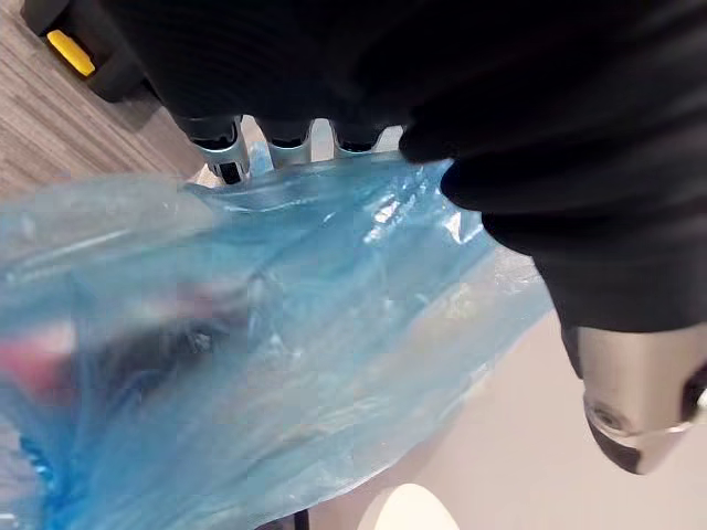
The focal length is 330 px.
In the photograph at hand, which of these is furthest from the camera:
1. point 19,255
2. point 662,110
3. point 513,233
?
point 19,255

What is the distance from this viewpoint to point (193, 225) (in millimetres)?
133

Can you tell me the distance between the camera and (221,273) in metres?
0.137

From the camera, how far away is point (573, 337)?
130mm

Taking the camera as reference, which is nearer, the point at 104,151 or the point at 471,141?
the point at 471,141

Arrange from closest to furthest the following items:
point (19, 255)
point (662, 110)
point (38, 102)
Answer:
1. point (662, 110)
2. point (19, 255)
3. point (38, 102)

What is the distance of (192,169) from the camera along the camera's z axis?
121.5 centimetres

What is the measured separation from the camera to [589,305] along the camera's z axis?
0.080m

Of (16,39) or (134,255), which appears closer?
(134,255)

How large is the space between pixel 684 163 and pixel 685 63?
0.063 feet

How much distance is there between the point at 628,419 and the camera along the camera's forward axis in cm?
13.7

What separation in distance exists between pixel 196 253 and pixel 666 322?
16.8cm

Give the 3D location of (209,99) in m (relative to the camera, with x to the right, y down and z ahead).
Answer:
(-0.032, -0.037, 0.071)

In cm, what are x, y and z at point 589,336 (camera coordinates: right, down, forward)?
(8.4, 2.3, 12.3)

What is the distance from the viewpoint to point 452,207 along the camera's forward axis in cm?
14.1

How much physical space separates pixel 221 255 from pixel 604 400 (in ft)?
0.554

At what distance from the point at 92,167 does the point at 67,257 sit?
0.931m

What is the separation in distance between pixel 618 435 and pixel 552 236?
0.427 feet

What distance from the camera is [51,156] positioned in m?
0.750

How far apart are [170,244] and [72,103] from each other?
1.072 meters

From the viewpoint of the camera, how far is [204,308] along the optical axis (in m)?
0.137

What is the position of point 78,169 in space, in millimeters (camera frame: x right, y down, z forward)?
(-676, -252, 795)

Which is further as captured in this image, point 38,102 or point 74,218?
point 38,102
